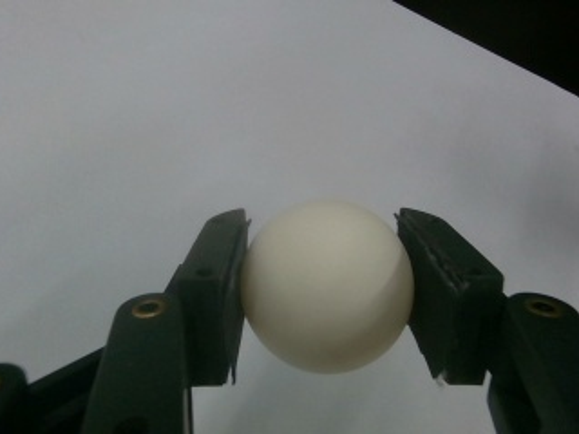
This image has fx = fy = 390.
1. Quick one: the spot at pixel (529, 103) or the spot at pixel (447, 358), which is farther out from the camera?
The spot at pixel (529, 103)
2. What distance separates the white ball at (326, 286) from the camera? (Unit: cm)
6.8 centimetres
3. depth from camera for the spot at pixel (93, 290)
(Unit: cm)
16.0 centimetres
4. what depth is the spot at pixel (315, 96) at
(Unit: cm)
27.1 centimetres
5. Given 7 centimetres, is the spot at pixel (404, 369) nearer the camera than that?
No
6. How far away from the viewer does the spot at pixel (319, 58) sit? (Unit: cm)
30.1 centimetres
